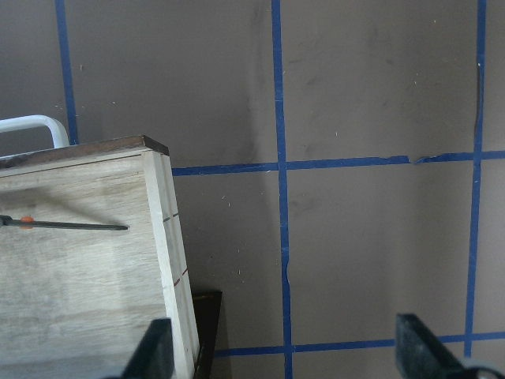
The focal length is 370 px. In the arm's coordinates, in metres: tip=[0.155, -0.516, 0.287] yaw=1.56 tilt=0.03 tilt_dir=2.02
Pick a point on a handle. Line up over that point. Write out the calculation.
Handle: at (37, 120)
Where the gripper would land: (259, 216)
Gap right in the image ≈ -0.182 m
Gap up in the image ≈ 0.107 m
Image right, in the arm's axes = (cos(yaw), sin(yaw)) = (cos(1.56), sin(1.56)) = (0.011, 1.000)
Image up, in the arm's axes = (-sin(yaw), cos(yaw)) = (-1.000, 0.011)
Move = gap right × image right + gap up × image up = -0.182 × (0.011, 1.000) + 0.107 × (-1.000, 0.011) = (-0.109, -0.181) m
Goal = tip + move = (0.155, -0.516) + (-0.109, -0.181) = (0.046, -0.697) m
Length of the move = √((-0.109)² + (-0.181)²) = 0.211 m
Lined up to begin with (within 0.02 m)? 0.211 ≥ 0.02, so no
